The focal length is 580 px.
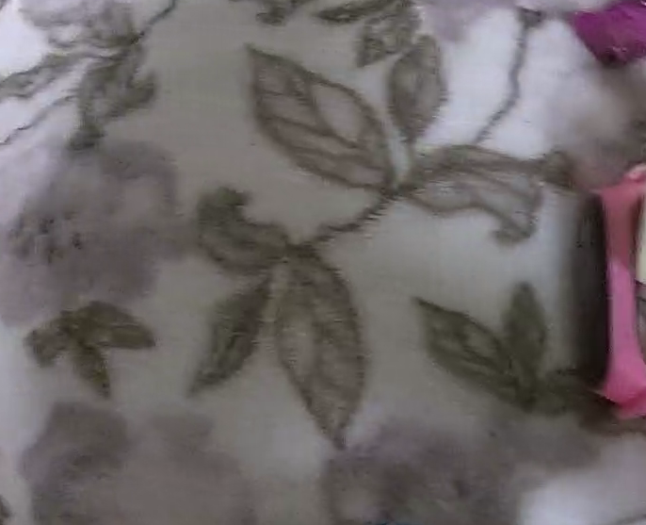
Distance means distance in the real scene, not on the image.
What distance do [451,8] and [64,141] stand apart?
122mm

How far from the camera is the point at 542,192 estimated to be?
0.139m

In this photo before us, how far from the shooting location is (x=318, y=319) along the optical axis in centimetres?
13.5

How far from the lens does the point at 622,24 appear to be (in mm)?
145

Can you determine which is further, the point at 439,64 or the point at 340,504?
the point at 439,64

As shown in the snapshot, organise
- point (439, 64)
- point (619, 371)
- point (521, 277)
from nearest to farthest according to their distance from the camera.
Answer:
point (619, 371)
point (521, 277)
point (439, 64)

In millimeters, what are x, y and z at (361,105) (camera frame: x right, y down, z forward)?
(10, -43, 154)

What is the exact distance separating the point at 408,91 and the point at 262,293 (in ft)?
0.222

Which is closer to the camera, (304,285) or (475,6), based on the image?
(304,285)

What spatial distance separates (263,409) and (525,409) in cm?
6.0

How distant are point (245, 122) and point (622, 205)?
0.323ft

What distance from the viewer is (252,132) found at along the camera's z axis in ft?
0.508

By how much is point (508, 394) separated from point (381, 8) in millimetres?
119

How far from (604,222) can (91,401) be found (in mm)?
130

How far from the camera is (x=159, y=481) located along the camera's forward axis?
12.6 cm

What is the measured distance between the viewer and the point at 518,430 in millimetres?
120

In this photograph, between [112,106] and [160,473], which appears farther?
[112,106]

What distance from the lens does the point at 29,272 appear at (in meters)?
0.151

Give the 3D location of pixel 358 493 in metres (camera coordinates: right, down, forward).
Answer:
(0.007, 0.050, 0.120)

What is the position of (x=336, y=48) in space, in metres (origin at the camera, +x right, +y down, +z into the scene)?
(0.003, -0.063, 0.162)

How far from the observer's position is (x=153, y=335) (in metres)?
0.139

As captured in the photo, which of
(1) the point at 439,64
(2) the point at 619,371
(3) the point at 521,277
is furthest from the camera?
(1) the point at 439,64

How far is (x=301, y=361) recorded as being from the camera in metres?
0.132
